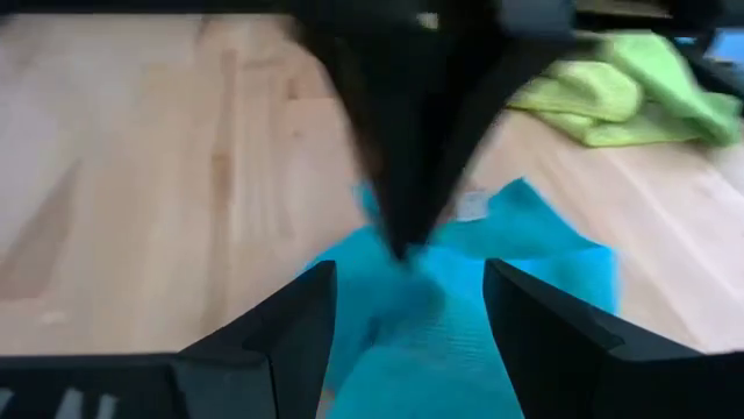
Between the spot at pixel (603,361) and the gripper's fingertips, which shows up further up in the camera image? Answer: the gripper's fingertips
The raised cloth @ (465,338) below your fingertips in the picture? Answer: yes
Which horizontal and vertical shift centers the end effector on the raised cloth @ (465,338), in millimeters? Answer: 38 mm to the right, then 81 mm down
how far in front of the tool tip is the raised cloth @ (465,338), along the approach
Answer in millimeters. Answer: 72 mm
